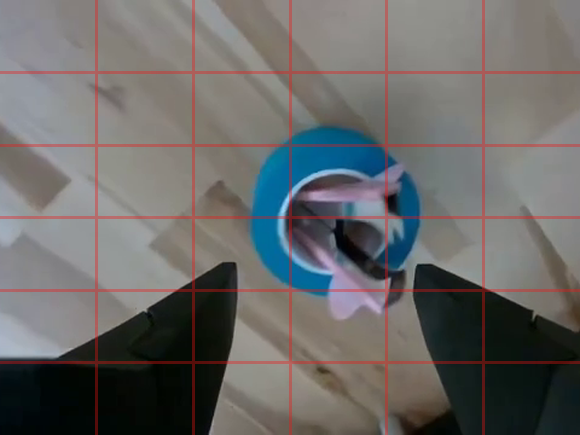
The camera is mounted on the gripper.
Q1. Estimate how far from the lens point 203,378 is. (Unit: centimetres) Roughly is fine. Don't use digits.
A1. eight centimetres

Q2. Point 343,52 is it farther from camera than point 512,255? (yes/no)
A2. no

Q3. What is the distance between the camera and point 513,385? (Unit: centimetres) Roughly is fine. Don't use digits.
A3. seven centimetres

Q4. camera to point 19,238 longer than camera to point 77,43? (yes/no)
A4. yes

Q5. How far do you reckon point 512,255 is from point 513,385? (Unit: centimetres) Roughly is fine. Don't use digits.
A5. fourteen centimetres

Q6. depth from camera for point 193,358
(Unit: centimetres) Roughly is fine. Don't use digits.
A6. seven centimetres

